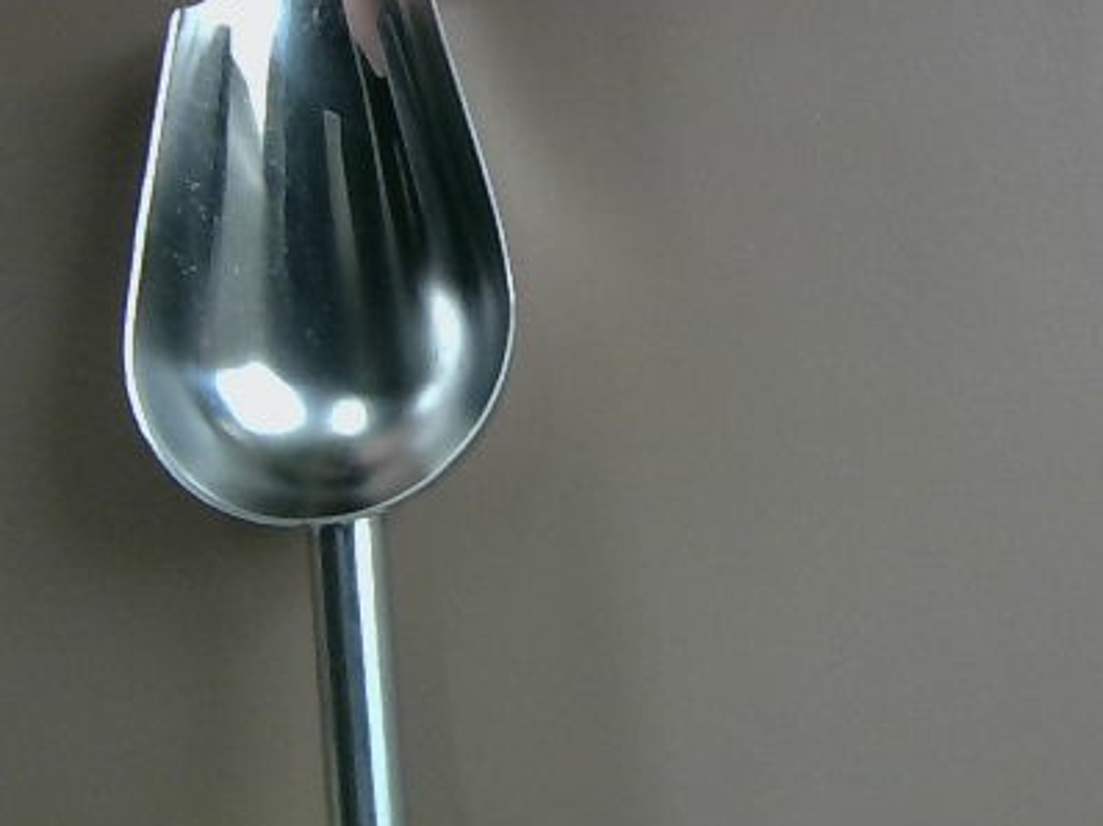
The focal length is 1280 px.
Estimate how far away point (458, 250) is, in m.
0.328
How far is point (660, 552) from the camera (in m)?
0.348
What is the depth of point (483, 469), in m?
0.350
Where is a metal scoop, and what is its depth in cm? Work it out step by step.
Pixel: (320, 275)
Opposite edges: (132, 406), (468, 448)
Span in pixels = √((468 - 132)² + (448 - 406)²) = 339 px
Actual span ≈ 8.2 cm
Depth = focal length · actual span / span in pixels = 1280 · 8.2 / 339 = 31.0 cm
